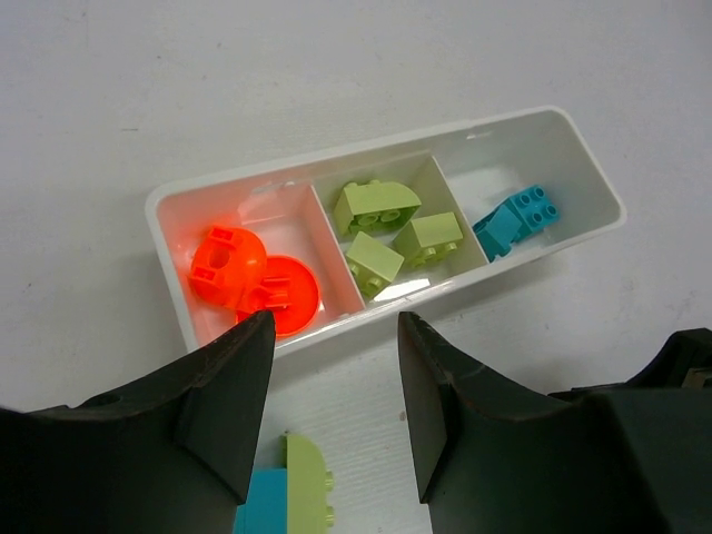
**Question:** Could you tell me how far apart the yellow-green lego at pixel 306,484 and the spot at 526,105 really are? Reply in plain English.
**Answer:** Roughly 0.356 m in a straight line.

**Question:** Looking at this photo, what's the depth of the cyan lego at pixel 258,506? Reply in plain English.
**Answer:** It's 0.199 m away.

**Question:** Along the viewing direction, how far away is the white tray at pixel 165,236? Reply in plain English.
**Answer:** 0.205 m or so.

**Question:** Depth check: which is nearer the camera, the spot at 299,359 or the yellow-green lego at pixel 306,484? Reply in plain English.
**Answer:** The yellow-green lego at pixel 306,484.

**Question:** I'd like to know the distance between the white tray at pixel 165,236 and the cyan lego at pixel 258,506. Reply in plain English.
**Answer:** It's about 0.133 m.

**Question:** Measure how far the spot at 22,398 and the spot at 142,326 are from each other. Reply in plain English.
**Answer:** 0.064 m or so.

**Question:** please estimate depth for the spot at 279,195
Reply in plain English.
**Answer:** Maybe 0.250 m.

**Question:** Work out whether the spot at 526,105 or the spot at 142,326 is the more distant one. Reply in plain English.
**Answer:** The farther one is the spot at 526,105.

